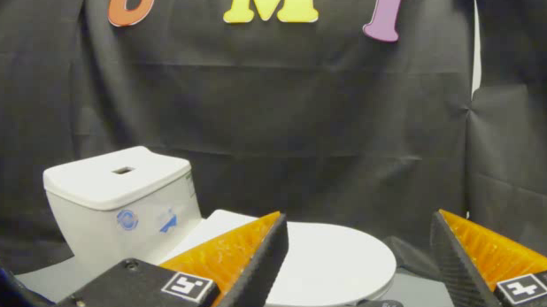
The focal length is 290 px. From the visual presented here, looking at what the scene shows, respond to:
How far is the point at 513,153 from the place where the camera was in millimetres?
614

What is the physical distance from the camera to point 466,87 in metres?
0.809

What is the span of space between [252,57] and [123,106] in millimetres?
722

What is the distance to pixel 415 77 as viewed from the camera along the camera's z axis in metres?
0.952

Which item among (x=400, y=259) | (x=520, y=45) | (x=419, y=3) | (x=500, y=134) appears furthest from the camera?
(x=400, y=259)

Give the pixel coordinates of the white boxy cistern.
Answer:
(120,203)

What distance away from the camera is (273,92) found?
42.98 inches

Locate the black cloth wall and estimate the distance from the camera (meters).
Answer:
[288,110], 1.102 meters

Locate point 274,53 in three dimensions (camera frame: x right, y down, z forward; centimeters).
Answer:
(-1.0, -43.5, 104.6)

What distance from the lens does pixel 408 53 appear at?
3.081 feet

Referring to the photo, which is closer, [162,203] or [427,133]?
[162,203]

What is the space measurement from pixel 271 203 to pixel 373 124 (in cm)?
58.2

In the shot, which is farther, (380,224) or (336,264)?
(380,224)

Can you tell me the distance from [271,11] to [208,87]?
1.414 ft

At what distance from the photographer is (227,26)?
1.050 m

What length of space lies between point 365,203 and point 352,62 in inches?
26.60

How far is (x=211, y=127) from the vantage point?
1185 mm

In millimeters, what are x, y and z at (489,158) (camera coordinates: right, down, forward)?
(685, 50, 738)

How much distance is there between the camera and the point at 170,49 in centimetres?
112.3
